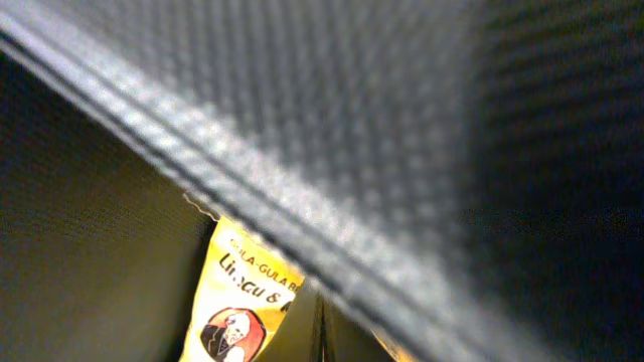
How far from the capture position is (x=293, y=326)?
0.208 ft

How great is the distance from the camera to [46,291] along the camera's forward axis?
0.07 metres

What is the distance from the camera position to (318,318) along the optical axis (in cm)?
6.9

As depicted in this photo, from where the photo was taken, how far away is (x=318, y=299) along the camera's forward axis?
75 mm

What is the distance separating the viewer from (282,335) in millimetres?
60
